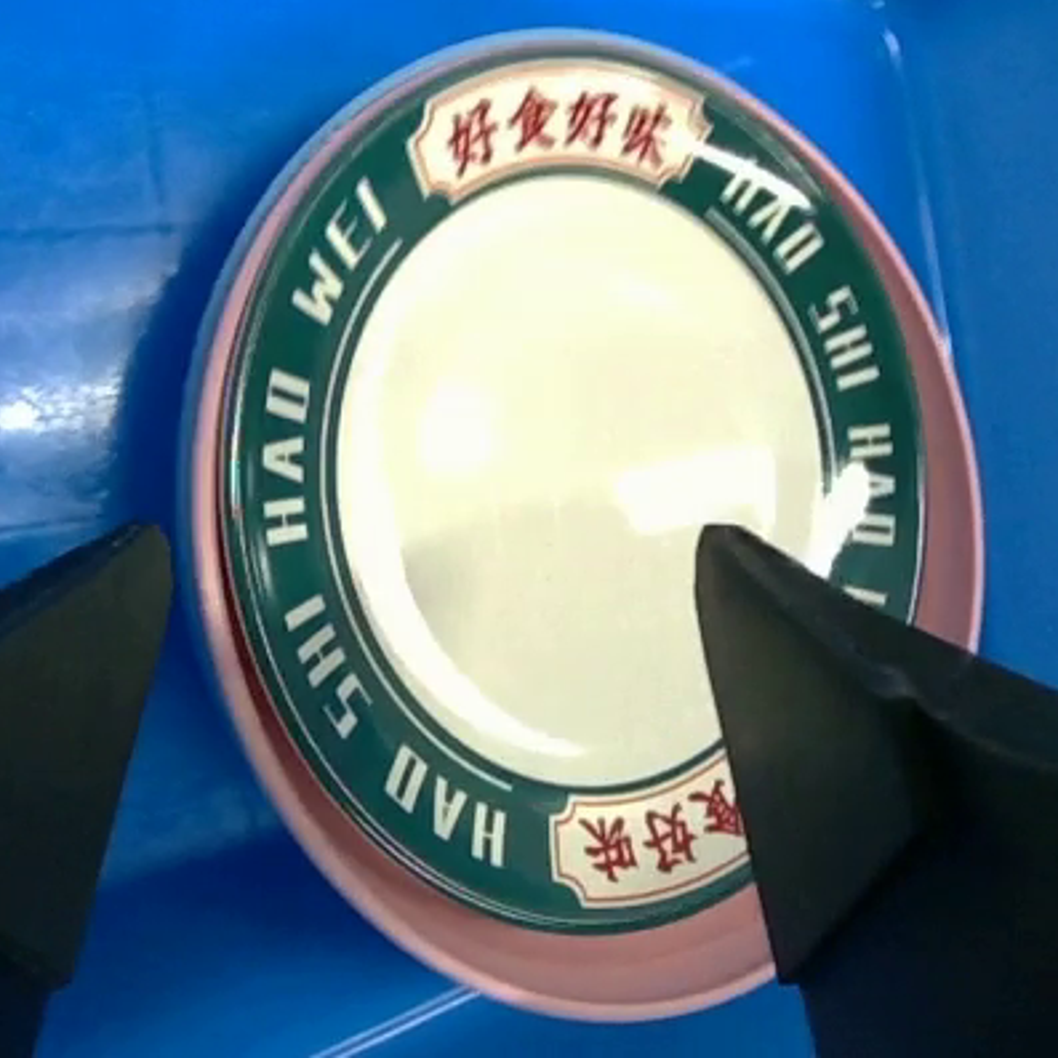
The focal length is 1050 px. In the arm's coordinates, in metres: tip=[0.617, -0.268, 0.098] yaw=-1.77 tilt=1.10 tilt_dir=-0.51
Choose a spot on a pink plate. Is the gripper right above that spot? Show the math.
Pink plate: at (547, 971)
Where the gripper would land: (329, 551)
Gap right in the image: about 0.041 m
Gap up in the image: about -0.077 m
Image right, in the arm's axes = (cos(yaw), sin(yaw)) = (cos(-1.77), sin(-1.77)) = (-0.198, -0.980)
Image up, in the arm's axes = (-sin(yaw), cos(yaw)) = (0.980, -0.198)
Move = gap right * image right + gap up * image up = 0.041 * (-0.198, -0.980) + (-0.077) * (0.980, -0.198) = (-0.084, -0.025) m
New position = tip + move = (0.617, -0.268) + (-0.084, -0.025) = (0.533, -0.293) m
Length of the move = sqrt((-0.084)^2 + (-0.025)^2) = 0.088 m
Lined up (within 0.02 m)? 0.088 >= 0.02, so no
